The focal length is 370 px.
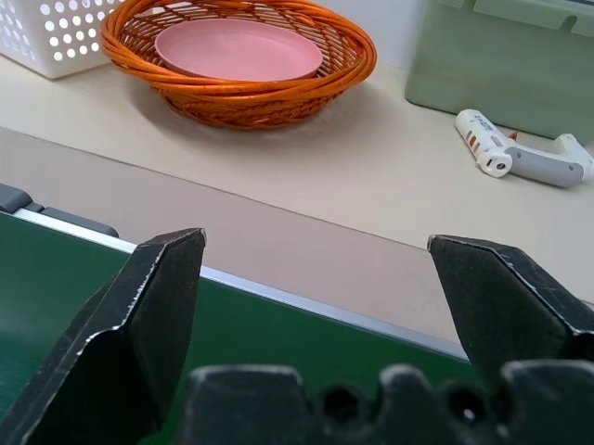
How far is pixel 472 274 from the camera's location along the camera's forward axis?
0.082 metres

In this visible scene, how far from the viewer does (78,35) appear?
0.338 metres

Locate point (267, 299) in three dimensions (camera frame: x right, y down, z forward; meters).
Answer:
(-0.008, 0.025, 0.116)

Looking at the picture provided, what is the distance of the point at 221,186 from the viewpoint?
0.272m

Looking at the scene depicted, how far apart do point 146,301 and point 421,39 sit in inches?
16.03

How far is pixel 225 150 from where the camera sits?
307 millimetres

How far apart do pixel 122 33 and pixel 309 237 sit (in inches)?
10.81

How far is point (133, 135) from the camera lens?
30.2cm

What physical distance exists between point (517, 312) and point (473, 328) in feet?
0.054

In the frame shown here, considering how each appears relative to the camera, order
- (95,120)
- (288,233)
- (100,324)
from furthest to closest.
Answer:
(95,120)
(288,233)
(100,324)

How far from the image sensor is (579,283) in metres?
0.255

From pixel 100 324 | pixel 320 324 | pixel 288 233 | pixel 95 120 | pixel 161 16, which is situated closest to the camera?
pixel 100 324

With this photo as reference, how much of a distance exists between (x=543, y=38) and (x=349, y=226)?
283 mm

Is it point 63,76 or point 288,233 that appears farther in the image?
point 63,76

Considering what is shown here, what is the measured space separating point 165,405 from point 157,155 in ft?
0.818

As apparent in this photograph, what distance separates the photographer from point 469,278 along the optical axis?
0.273ft

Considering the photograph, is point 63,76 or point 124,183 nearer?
point 124,183

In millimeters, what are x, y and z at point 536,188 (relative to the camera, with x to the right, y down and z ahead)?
(234, -32, 346)

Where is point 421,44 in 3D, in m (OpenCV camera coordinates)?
(0.135, -0.185, 0.380)

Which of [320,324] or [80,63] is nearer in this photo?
[320,324]

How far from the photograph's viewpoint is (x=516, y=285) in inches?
2.66

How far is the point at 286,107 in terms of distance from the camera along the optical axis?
292mm

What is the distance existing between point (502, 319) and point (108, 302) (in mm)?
73
